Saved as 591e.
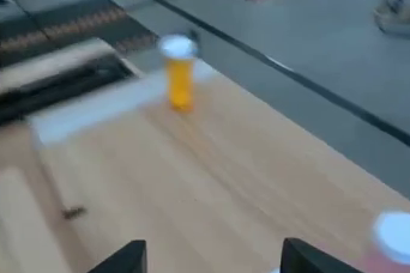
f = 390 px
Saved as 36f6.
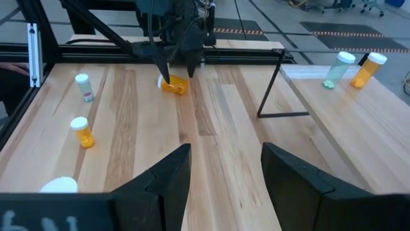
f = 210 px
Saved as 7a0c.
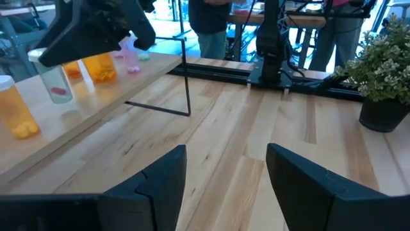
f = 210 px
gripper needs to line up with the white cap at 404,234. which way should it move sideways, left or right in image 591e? right
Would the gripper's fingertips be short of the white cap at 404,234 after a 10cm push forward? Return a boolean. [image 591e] False
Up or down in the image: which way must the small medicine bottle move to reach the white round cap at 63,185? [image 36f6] down
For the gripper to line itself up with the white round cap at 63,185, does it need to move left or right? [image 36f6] left
